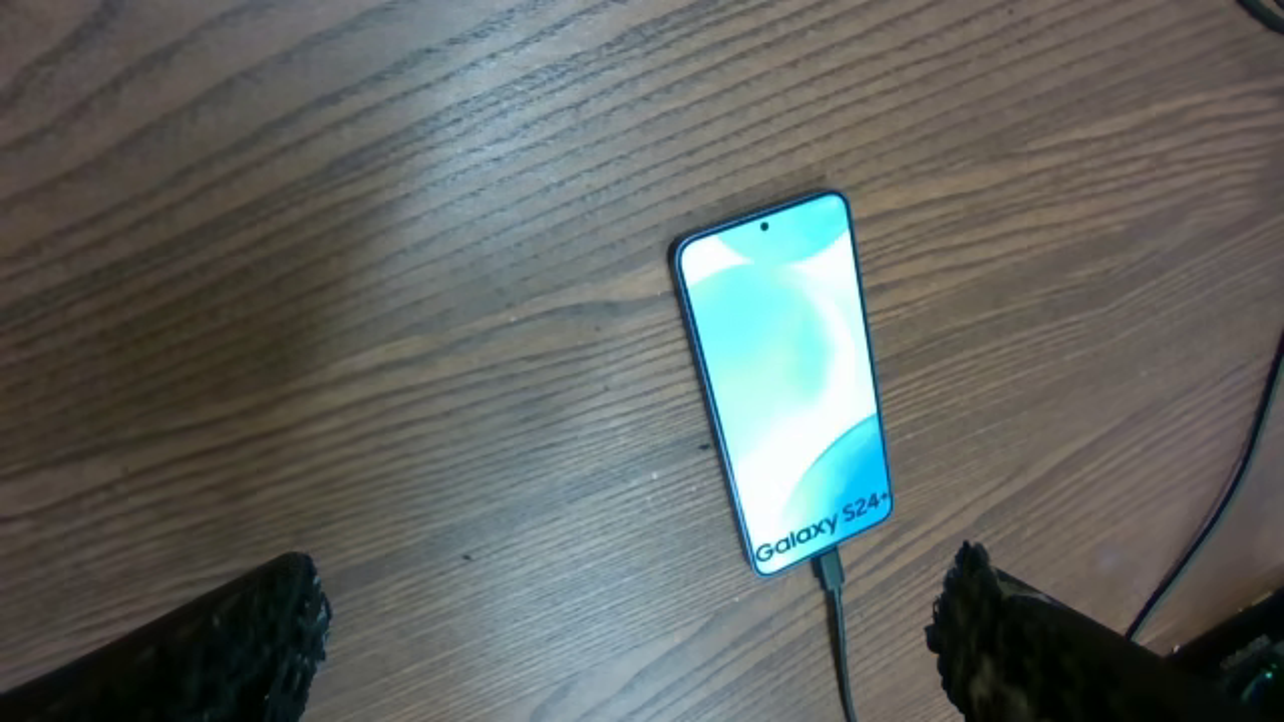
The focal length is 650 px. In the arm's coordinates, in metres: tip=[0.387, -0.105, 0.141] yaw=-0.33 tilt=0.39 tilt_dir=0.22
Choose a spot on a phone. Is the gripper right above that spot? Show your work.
Phone: pixel (765, 267)
Spot straight below the gripper: (501, 355)
Gap right in the picture ≈ 0.100 m
Gap up in the picture ≈ 0.029 m
Picture right, in the arm's axes = (cos(yaw), sin(yaw)) = (cos(-0.33), sin(-0.33)) = (0.946, -0.324)
Picture up, in the arm's axes = (-sin(yaw), cos(yaw)) = (0.324, 0.946)
Move = gap right * picture right + gap up * picture up = 0.100 * (0.946, -0.324) + 0.029 * (0.324, 0.946) = (0.104, -0.005) m
Goal = tip + move = (0.387, -0.105) + (0.104, -0.005) = (0.491, -0.110) m
Length of the move = sqrt(0.104^2 + (-0.005)^2) = 0.104 m
Lined up (within 0.02 m)? 0.104 >= 0.02, so no
